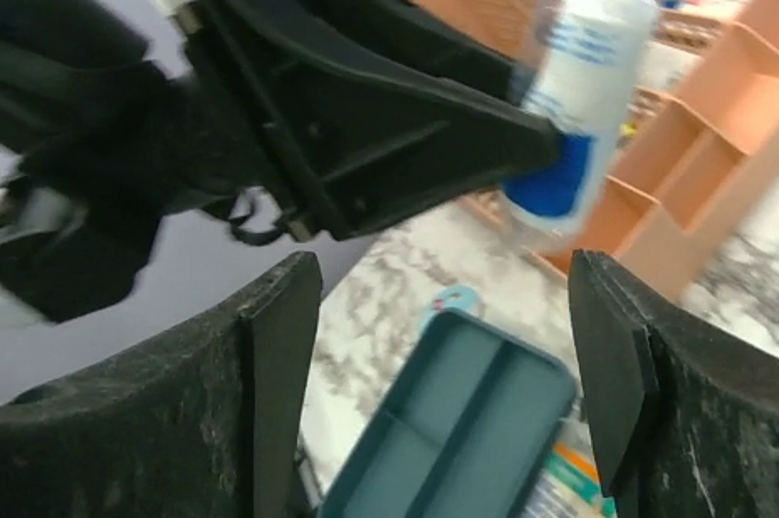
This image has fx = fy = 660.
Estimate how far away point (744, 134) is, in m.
0.531
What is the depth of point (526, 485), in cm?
47.7
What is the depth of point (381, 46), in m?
0.240
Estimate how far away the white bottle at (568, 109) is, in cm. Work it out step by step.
Actual size ≈ 2.9 cm
Edges: (526, 95), (619, 127)
Size in pixels = √((619 - 526)² + (127 - 95)²) = 98 px
Depth = focal length · actual size / size in pixels = 660 · 2.9 / 98 = 19.5 cm
